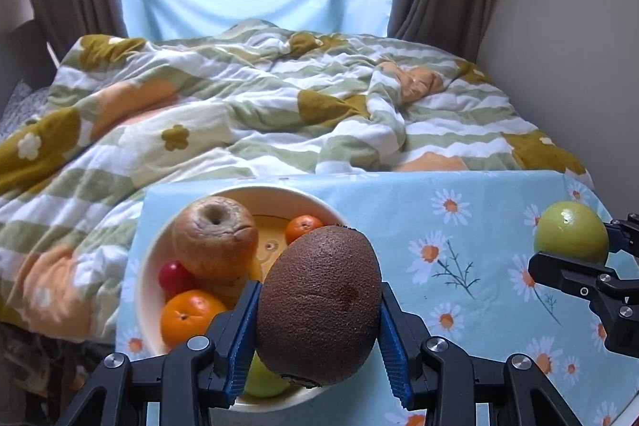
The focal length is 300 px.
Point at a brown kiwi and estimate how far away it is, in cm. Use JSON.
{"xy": [319, 305], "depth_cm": 9.5}
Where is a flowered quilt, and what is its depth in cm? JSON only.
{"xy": [353, 125], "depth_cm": 57.0}
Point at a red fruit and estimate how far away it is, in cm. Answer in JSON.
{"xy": [173, 278], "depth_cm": 21.6}
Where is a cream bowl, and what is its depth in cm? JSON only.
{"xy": [263, 200], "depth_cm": 27.7}
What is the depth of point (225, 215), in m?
0.221
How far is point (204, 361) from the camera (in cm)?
7.0
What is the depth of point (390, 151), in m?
0.583
